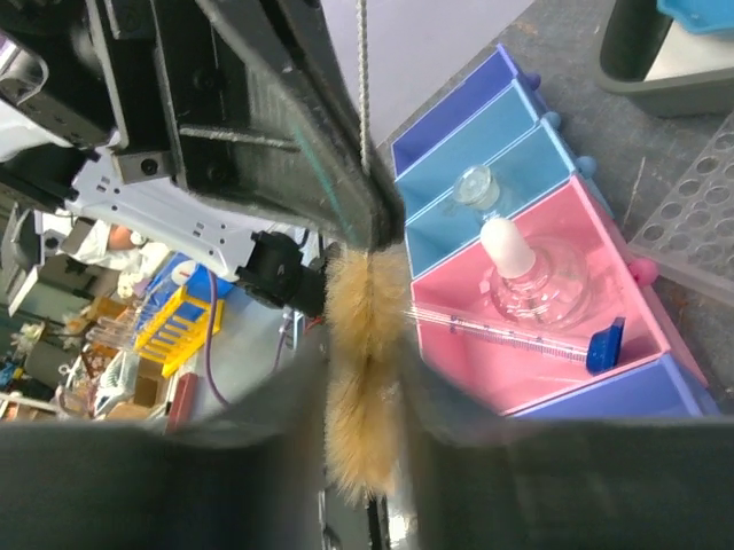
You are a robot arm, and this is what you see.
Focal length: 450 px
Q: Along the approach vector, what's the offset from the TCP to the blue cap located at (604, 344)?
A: Roughly 72 mm ahead of the tips.
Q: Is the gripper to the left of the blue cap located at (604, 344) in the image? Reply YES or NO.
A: YES
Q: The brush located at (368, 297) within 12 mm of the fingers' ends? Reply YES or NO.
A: NO
